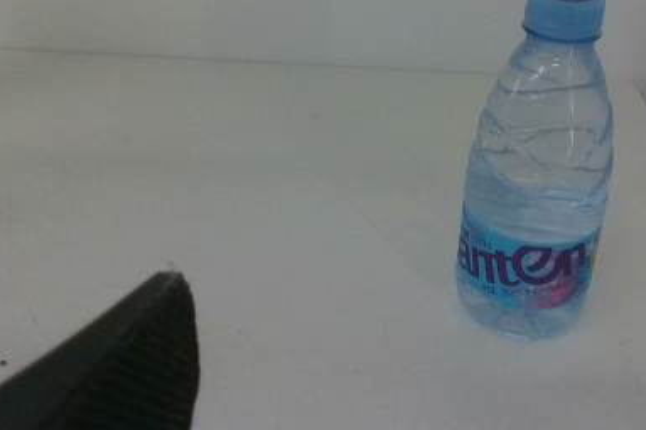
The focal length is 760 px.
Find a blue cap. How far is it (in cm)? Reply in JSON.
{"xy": [564, 9], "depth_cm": 30.5}
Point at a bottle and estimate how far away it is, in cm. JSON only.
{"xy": [542, 157], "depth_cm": 32.8}
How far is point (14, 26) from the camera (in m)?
0.654
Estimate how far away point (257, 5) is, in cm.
64.1
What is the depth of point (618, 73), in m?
0.669
